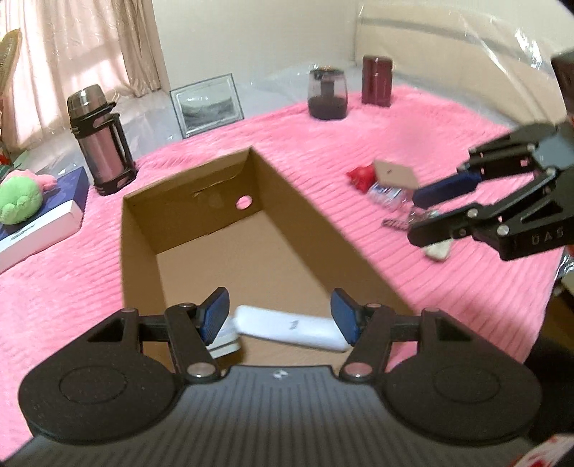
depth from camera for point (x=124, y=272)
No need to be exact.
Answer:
24 cm
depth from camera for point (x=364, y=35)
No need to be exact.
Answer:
138 cm
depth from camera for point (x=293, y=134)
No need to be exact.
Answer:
69 cm
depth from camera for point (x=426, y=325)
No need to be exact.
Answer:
8 cm
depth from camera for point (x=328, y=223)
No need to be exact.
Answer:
26 cm
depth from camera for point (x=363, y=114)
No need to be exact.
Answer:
77 cm
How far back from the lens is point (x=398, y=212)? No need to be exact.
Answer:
44 cm
